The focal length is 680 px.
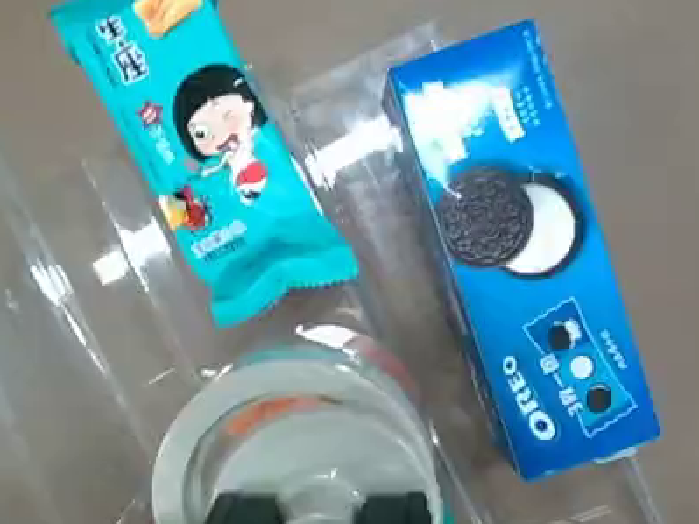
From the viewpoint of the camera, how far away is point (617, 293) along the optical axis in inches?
10.40

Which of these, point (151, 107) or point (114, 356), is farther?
point (114, 356)

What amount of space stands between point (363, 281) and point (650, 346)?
154mm

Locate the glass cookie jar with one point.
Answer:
[358,367]

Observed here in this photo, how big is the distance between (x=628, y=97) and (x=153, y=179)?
245 millimetres

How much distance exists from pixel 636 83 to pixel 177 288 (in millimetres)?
256

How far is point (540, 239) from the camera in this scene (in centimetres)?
26.4

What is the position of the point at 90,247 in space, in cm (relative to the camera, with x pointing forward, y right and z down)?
(35.0, -13.2, -0.7)

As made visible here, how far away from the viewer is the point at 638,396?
264 millimetres

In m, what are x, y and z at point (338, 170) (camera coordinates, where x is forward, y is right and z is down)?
(0.346, -0.005, -0.045)

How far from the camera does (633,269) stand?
348 mm

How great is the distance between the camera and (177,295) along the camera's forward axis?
35.0 cm

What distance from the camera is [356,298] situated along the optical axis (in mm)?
348

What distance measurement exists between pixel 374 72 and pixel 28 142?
0.582 feet

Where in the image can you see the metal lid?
[235,451]

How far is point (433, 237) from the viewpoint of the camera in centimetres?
29.1

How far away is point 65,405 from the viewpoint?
1.155 ft

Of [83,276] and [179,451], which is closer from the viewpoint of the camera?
[179,451]

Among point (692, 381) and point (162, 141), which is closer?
point (162, 141)
